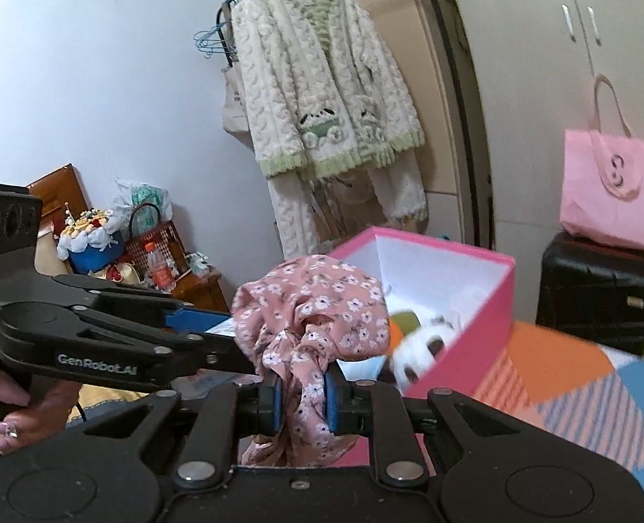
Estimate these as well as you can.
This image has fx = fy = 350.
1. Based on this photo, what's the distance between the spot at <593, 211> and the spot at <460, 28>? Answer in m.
Approx. 0.832 metres
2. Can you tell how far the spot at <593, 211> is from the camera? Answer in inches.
Approx. 26.3 inches
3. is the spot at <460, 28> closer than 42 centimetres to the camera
No
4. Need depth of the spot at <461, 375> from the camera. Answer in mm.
Approx. 286 millimetres
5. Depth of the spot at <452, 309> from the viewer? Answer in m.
Approx. 0.396 metres
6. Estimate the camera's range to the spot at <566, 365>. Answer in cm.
Approx. 31.6 centimetres
